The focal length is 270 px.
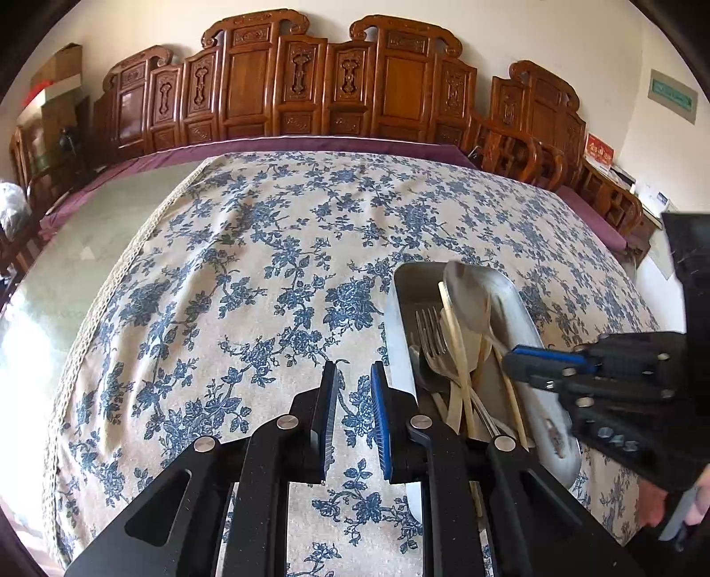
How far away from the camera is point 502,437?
6.6 cm

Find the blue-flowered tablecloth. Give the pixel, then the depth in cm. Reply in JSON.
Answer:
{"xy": [266, 248], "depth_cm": 31.1}

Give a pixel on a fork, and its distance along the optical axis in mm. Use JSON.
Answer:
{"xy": [430, 333], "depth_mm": 214}

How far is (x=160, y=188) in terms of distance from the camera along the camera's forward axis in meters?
0.422

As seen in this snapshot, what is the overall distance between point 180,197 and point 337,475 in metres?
0.479

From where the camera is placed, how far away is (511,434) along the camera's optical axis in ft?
0.596

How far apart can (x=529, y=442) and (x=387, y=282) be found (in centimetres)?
21.4

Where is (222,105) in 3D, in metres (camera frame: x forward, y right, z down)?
(0.911, -0.609, -0.911)

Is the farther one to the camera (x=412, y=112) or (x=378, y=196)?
(x=412, y=112)

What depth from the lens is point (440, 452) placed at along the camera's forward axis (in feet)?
0.209

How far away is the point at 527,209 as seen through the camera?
19.33 inches

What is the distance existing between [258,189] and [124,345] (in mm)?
323

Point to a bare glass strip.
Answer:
(89, 248)

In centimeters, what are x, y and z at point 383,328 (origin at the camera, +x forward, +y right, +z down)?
(24.8, 2.7, 2.4)

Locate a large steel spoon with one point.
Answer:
(466, 297)

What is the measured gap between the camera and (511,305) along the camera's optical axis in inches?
9.04

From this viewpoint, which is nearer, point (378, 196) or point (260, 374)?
point (260, 374)

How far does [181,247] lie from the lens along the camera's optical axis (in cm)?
30.3

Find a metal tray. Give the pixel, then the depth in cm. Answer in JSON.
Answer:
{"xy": [394, 310], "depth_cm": 20.1}

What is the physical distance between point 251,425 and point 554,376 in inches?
8.00

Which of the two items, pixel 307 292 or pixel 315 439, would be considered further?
pixel 307 292

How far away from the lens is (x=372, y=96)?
3.139 ft
